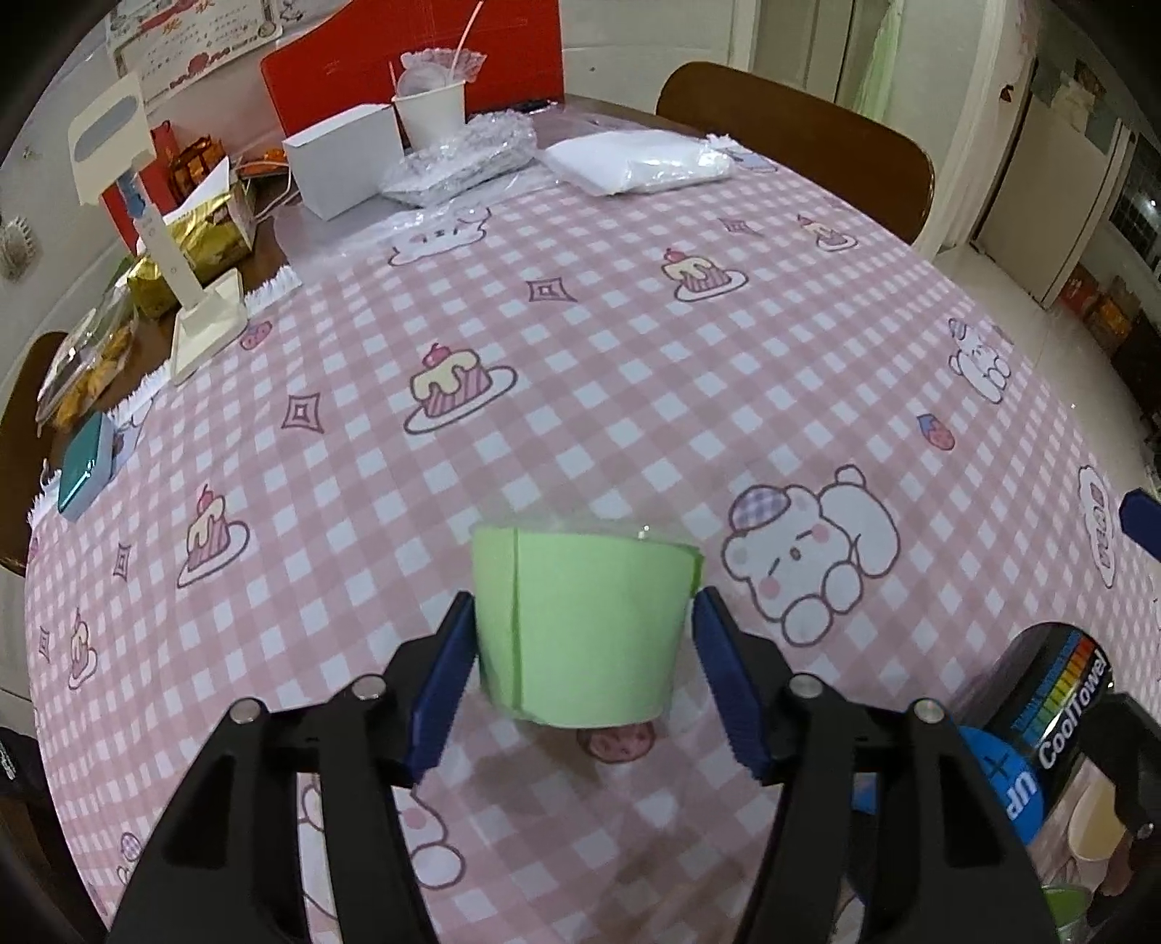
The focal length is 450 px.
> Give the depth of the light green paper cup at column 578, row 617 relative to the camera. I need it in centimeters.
9.2 cm
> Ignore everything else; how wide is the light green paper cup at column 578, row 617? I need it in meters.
0.049 m
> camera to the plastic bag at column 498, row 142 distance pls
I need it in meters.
0.286 m
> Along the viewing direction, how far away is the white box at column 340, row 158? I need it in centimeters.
27.0 cm
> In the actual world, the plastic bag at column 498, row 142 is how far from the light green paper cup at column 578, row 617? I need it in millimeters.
374 mm
